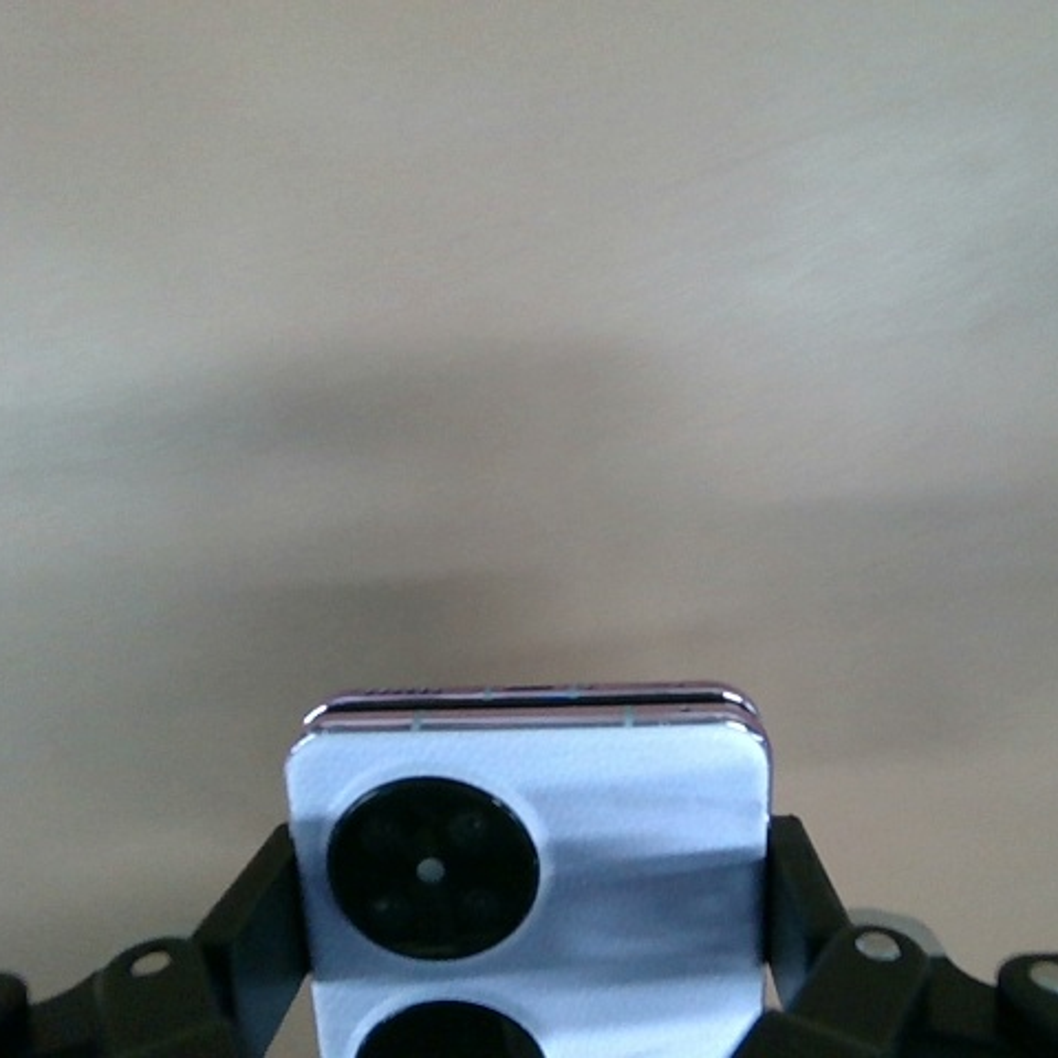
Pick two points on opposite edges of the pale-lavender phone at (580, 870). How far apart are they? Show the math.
Actual size ≈ 6.8 cm
Endpoints: (303, 870), (763, 870)
Size in pixels = 763 - 303 = 460 px
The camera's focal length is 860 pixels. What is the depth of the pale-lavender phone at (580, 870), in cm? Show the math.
Depth = focal length × actual size / size in pixels = 860 × 6.8 / 460 = 12.7 cm
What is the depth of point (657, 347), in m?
0.252
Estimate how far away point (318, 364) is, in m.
0.254
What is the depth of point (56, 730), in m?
0.282
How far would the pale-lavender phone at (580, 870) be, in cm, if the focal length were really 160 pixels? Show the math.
Depth = focal length × actual size / size in pixels = 160 × 6.8 / 460 = 2.4 cm
